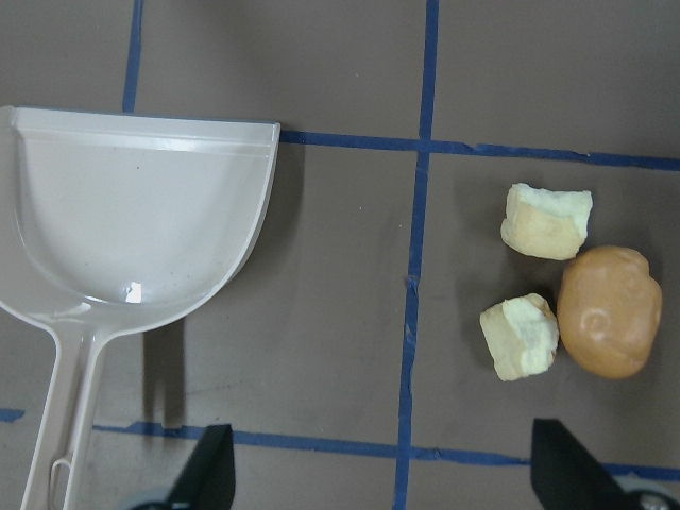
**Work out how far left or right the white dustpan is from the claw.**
174 millimeters to the left, roughly.

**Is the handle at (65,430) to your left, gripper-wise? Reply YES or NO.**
YES

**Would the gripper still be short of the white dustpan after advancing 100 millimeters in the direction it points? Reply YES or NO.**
YES

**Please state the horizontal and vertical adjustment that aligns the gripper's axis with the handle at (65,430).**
Move the gripper 190 millimeters to the left and 68 millimeters down.

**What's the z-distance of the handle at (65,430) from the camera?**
I'd say 312 millimeters.

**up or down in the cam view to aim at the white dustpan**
Move up in the image.

